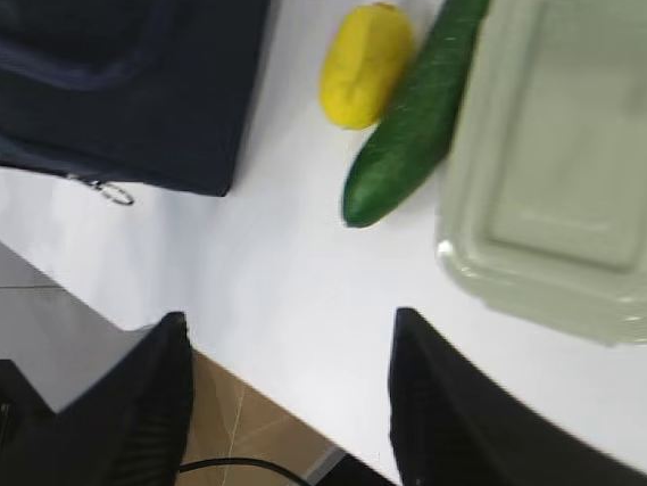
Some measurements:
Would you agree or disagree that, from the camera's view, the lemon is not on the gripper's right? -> disagree
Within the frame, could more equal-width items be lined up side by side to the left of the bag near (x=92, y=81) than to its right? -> no
